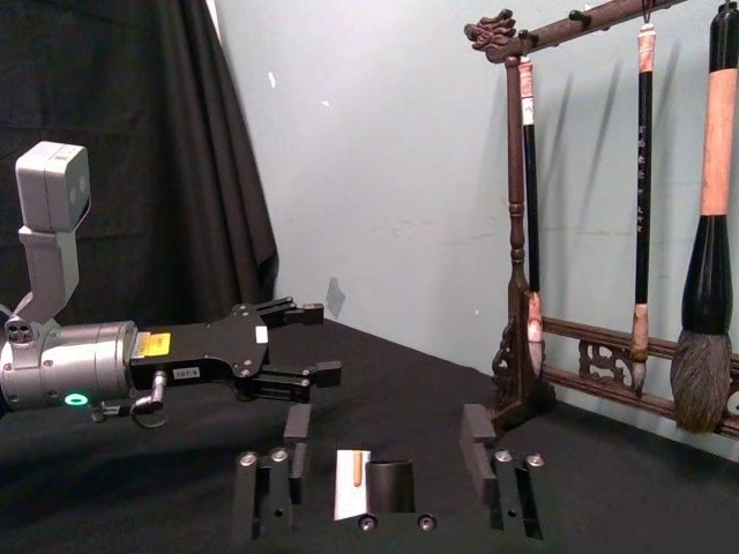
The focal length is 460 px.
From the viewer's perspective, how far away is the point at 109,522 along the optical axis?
1.142ft

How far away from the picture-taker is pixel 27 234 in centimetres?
25.4

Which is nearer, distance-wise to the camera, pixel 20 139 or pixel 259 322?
pixel 259 322

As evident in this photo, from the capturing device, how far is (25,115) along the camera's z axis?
0.751 metres

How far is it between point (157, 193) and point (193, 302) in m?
0.241

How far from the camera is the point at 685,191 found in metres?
0.340

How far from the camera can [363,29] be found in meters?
0.616

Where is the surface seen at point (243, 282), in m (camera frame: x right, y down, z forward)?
(-0.271, 0.011, 0.996)

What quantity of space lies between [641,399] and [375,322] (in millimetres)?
435

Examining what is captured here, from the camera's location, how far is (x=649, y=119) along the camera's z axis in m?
0.289

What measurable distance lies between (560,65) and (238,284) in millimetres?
781

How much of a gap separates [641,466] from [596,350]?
9.4 centimetres

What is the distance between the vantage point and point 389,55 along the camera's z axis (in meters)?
0.584

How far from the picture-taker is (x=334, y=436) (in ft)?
1.447

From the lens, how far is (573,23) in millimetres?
315

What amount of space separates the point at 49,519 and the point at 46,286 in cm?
21.2

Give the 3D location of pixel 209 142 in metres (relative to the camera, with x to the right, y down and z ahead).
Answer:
(-0.327, -0.281, 0.942)

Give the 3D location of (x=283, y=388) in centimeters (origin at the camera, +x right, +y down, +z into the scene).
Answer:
(-5.9, 7.8, 32.1)

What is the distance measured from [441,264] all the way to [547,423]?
230 millimetres

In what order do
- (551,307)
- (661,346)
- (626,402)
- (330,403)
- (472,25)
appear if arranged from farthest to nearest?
(330,403) → (551,307) → (472,25) → (626,402) → (661,346)

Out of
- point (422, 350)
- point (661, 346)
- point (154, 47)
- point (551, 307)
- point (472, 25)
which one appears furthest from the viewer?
point (154, 47)

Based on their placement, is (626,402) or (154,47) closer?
(626,402)
